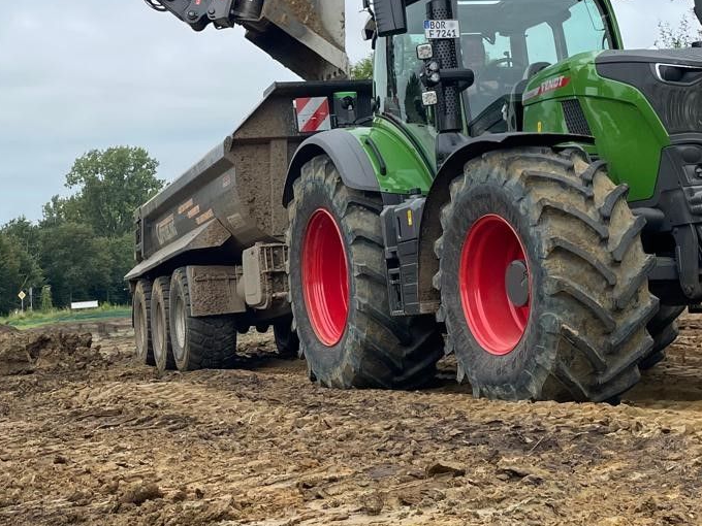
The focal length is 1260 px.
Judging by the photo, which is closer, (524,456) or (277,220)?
(524,456)

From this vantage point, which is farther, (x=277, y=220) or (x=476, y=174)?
(x=277, y=220)

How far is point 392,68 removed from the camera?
916cm

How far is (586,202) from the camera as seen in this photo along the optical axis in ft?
21.3

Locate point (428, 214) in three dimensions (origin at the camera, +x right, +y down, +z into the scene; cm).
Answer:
(47, -31, 788)

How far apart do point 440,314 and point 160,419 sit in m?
1.91

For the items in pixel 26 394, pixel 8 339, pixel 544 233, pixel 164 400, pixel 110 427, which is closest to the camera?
pixel 544 233

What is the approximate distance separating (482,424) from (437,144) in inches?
111

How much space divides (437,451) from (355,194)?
348 centimetres

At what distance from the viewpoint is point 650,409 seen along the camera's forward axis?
21.0 feet

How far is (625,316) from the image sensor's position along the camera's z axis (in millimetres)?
6399

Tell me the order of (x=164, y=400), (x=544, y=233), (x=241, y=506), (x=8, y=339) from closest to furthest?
(x=241, y=506) < (x=544, y=233) < (x=164, y=400) < (x=8, y=339)

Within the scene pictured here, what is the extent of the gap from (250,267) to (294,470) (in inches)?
224

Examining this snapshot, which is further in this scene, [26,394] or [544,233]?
[26,394]

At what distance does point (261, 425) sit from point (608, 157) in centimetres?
246

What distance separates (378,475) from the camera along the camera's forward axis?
200 inches

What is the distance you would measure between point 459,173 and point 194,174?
203 inches

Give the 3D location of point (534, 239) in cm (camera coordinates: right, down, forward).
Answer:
(93, -12, 657)

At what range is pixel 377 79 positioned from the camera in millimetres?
9519

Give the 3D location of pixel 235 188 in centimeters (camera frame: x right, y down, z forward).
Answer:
(-102, -66, 1106)

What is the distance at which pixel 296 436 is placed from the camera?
6.49 meters

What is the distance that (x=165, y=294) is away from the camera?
13.4m

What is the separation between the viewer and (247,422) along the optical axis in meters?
7.39
